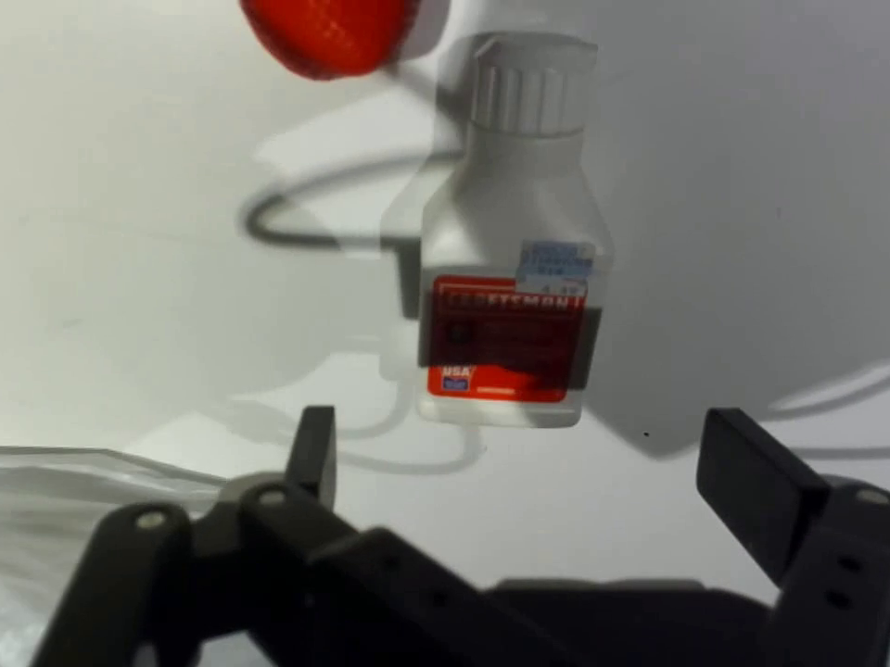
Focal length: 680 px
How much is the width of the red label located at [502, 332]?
Probably around 4.5 centimeters.

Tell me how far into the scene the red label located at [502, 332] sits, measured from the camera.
20.8 centimeters from the camera.

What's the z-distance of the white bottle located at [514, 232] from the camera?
Depth: 19.4 centimeters.

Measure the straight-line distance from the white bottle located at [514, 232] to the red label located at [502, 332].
~3.2 centimeters

